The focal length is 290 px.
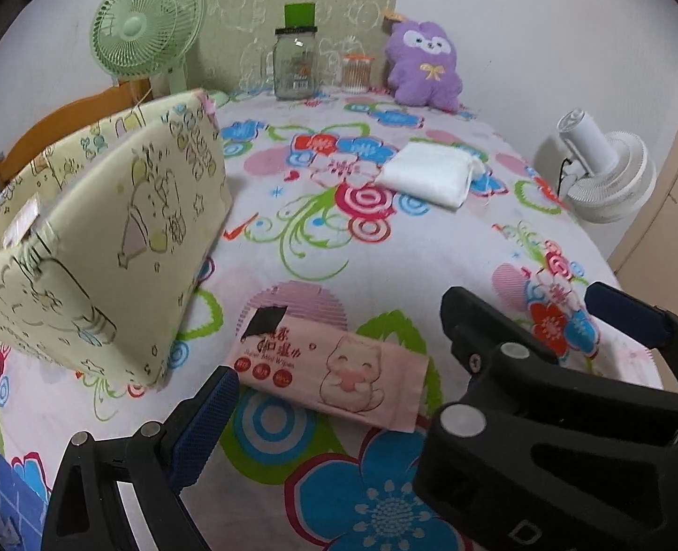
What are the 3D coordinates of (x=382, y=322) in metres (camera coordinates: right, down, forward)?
(0.023, 0.024, 0.149)

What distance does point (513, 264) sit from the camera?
0.179 m

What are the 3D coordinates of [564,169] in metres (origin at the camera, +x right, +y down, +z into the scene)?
(0.519, -0.256, 0.488)

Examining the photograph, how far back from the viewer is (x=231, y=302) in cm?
15.5

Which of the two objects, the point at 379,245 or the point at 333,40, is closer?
the point at 379,245

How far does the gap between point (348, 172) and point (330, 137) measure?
0.300 ft

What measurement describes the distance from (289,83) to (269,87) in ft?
0.537

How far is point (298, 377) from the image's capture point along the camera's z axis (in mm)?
118

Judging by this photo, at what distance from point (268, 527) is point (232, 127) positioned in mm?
423

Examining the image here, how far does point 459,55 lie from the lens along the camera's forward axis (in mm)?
454

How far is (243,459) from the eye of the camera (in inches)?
3.95

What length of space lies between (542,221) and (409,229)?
0.144 m

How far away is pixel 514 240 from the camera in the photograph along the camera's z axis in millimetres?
197

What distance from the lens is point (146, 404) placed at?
11.2 centimetres

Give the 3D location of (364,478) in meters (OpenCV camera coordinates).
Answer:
(0.010, 0.083, 0.097)

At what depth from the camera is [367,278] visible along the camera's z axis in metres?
0.168

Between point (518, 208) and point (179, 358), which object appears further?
point (518, 208)

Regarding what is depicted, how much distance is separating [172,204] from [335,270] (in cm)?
10.0

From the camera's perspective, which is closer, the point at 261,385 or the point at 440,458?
the point at 440,458

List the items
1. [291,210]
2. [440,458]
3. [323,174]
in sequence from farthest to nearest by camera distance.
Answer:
[323,174] → [291,210] → [440,458]

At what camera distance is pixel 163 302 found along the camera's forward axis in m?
0.120

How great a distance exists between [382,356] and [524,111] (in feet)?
2.459

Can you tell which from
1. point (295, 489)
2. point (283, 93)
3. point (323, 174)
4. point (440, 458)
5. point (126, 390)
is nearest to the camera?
point (440, 458)
